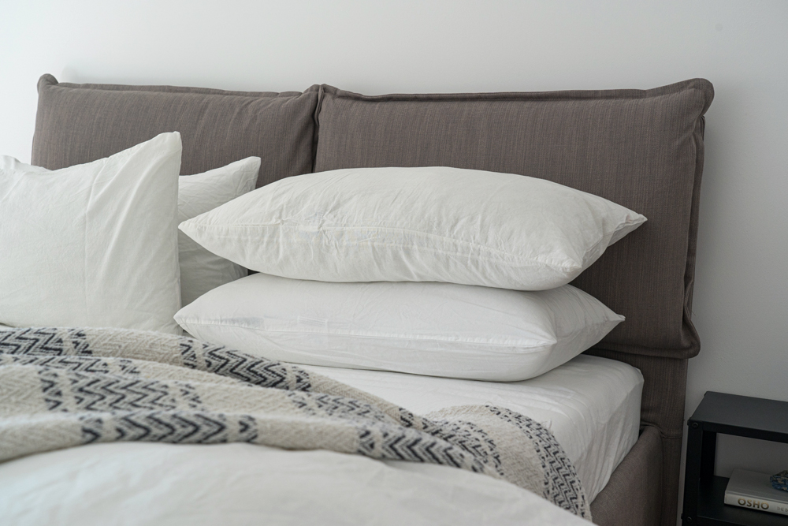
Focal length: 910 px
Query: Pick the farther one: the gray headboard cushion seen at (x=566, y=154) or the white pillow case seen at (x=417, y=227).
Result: gray headboard cushion
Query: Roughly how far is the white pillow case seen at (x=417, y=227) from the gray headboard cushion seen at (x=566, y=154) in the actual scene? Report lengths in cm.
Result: 40.3
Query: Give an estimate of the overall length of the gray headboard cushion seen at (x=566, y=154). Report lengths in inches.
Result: 27.8
